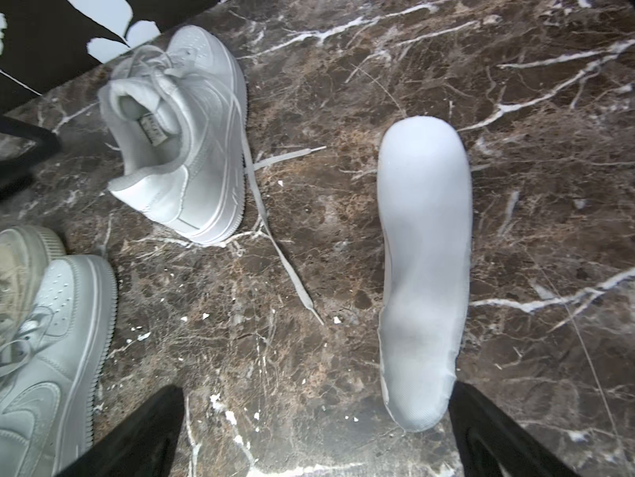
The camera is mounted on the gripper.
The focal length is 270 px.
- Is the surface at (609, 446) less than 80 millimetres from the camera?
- no
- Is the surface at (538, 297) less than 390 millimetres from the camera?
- yes
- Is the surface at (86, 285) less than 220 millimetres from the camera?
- no
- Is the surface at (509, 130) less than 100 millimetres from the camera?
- no
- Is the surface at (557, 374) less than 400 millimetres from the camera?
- yes
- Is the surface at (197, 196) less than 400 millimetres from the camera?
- yes
